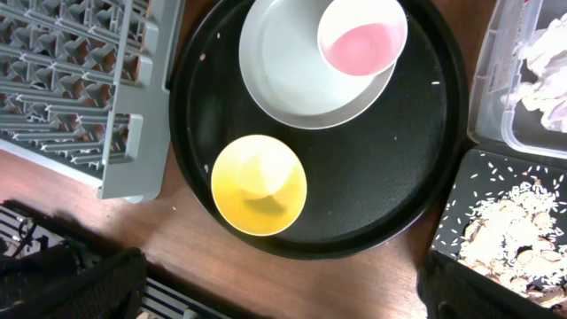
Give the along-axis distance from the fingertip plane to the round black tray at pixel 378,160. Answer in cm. 24.3 cm.
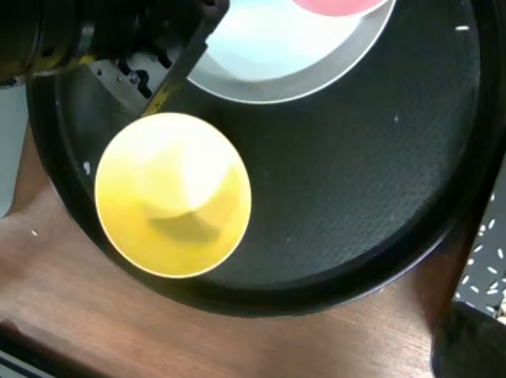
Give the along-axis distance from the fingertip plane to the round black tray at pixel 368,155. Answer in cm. 24.4 cm.
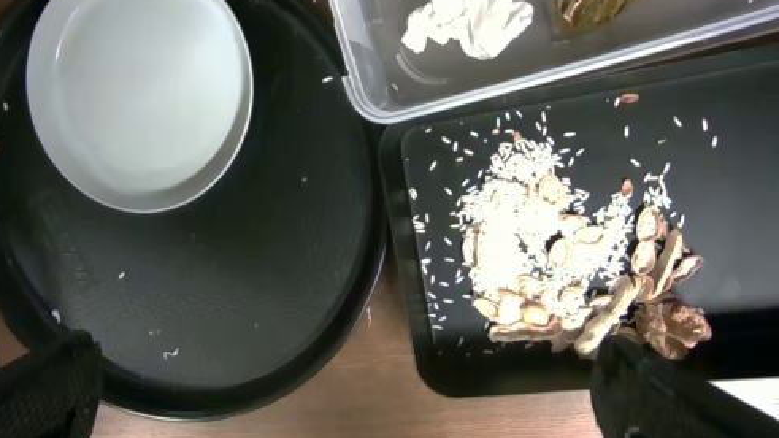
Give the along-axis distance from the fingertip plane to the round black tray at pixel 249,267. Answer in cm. 25.7 cm.
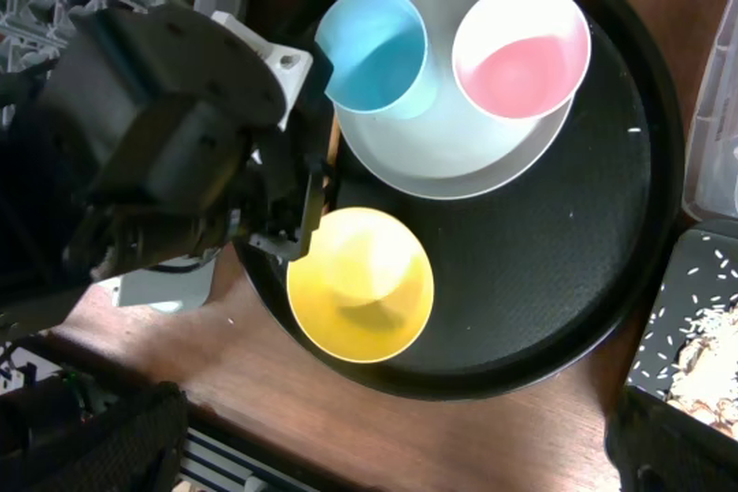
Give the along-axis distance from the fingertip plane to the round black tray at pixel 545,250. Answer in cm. 24.3 cm.
